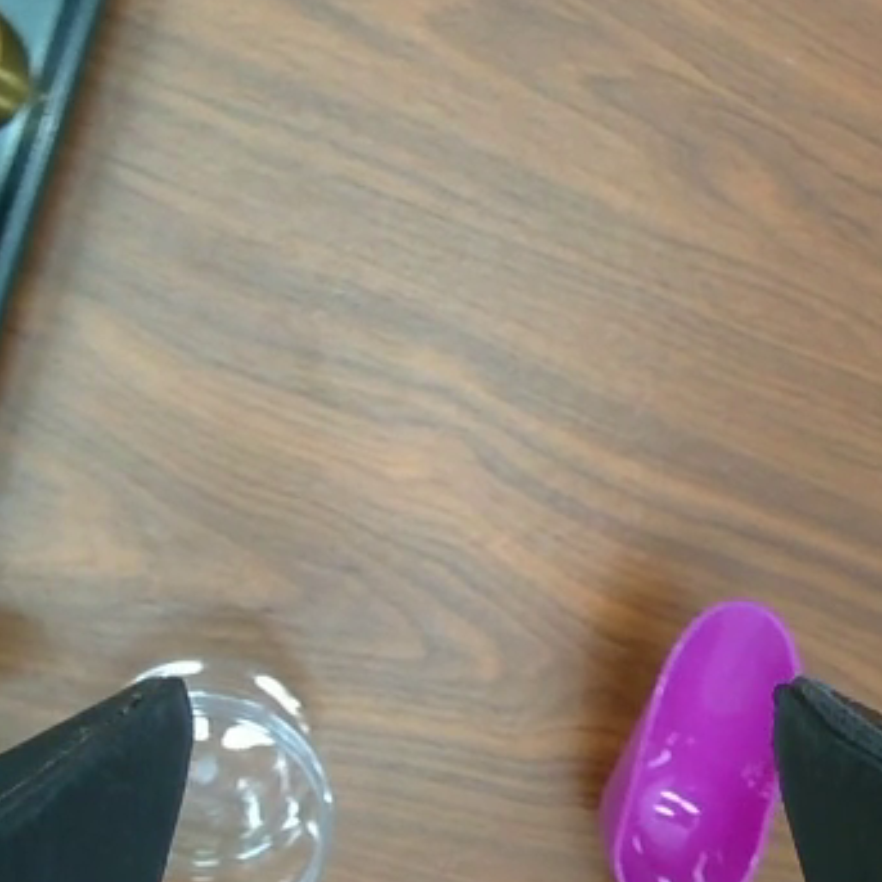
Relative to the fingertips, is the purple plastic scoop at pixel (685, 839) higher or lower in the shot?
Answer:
lower
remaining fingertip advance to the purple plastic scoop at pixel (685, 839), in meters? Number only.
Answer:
0.084
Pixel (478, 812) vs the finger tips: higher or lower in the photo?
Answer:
lower
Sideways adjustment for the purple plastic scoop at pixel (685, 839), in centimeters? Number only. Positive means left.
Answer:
-7.6
